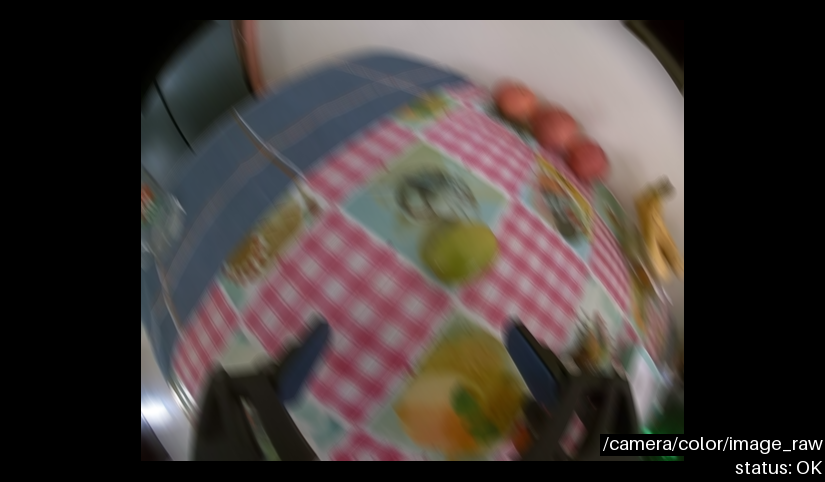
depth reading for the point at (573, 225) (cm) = 18.9
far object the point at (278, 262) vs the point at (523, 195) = point at (523, 195)
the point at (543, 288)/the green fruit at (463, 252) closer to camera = green fruit at (463, 252)
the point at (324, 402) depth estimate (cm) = 10.8
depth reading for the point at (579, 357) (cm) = 12.3
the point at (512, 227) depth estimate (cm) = 17.4
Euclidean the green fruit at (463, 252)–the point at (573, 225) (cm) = 16.9
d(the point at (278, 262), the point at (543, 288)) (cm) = 22.1
